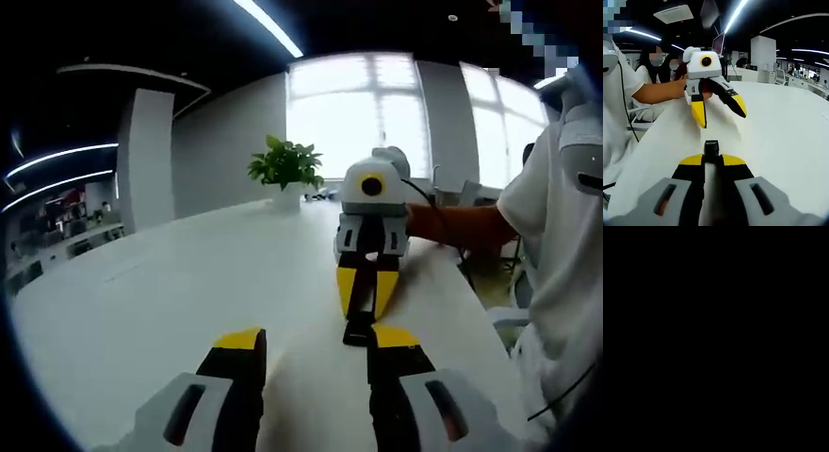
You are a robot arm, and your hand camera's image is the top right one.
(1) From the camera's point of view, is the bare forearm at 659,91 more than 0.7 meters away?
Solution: No
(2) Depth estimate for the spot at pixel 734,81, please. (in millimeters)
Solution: 641 millimeters
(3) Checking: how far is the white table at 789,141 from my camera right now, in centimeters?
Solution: 14.8 centimeters
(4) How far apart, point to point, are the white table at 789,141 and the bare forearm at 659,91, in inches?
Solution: 16.4 inches
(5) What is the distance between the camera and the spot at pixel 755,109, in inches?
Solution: 10.6 inches
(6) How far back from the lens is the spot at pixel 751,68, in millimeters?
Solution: 4226 millimeters
